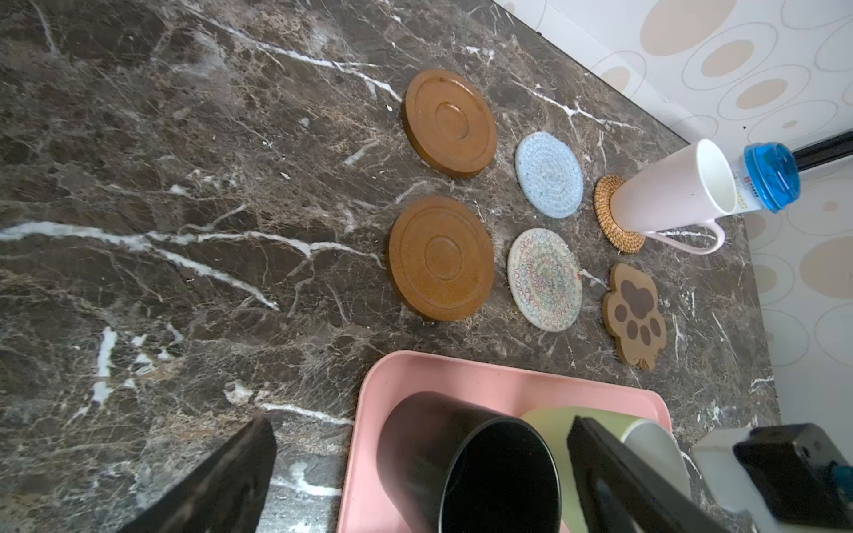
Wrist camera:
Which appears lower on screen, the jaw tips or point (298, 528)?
Point (298, 528).
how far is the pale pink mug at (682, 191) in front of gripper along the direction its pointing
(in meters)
0.257 m.
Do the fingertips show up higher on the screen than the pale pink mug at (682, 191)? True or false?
False.
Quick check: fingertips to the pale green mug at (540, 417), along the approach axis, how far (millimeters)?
113 mm.
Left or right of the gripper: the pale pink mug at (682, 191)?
Right.
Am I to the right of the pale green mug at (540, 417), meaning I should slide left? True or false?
False.
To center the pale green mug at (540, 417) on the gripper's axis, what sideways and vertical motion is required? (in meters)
0.102 m right and 0.138 m down.
